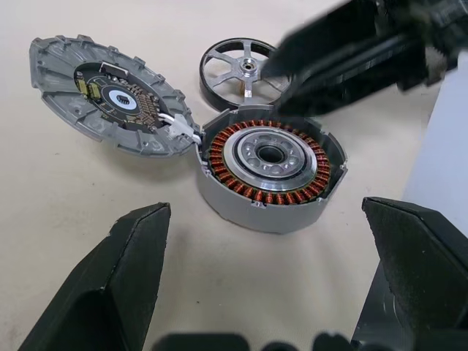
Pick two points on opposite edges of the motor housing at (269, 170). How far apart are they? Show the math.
Physical size ~ 7.3 cm
Endpoints: (196, 146), (334, 192)
Size in the image = sqrt((334 - 196)**2 + (192 - 146)**2) = 145 px
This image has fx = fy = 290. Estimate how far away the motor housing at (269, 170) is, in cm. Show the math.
Distance = focal length * physical size / size in the image = 290 * 7.3 / 145 = 14.6 cm
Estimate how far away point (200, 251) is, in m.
0.137
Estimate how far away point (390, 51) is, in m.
0.120
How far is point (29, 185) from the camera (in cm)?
14.4
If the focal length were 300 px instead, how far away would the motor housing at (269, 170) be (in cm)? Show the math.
Distance = focal length * physical size / size in the image = 300 * 7.3 / 145 = 15.1 cm
